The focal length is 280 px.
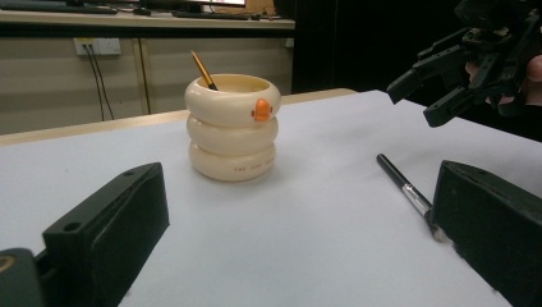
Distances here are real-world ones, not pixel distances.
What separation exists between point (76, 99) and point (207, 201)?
127.8 cm

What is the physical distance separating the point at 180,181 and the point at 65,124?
1257mm

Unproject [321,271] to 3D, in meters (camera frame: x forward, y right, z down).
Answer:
(0.209, 0.039, 0.090)

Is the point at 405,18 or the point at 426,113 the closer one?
the point at 426,113

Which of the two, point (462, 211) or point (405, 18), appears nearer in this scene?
point (462, 211)

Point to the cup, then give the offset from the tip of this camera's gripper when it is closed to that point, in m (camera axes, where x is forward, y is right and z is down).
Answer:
[233, 131], offset (0.160, -0.047, -0.028)

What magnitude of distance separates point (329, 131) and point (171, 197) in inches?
10.76

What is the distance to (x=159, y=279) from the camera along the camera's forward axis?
0.194 meters

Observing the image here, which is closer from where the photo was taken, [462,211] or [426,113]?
[462,211]

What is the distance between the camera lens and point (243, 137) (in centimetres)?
27.5

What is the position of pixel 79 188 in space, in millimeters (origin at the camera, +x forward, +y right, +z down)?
(275, -191, 36)

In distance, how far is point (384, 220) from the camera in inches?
10.51

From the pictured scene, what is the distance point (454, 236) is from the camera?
7.9cm

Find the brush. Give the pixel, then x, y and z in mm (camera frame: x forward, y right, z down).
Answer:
[405, 192], at (304, 150, 44)

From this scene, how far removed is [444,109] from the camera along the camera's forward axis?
0.846ft

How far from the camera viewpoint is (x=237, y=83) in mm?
332

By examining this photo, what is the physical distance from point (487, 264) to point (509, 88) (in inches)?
9.62

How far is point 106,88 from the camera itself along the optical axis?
1.285 meters

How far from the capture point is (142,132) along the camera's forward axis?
1.299 feet
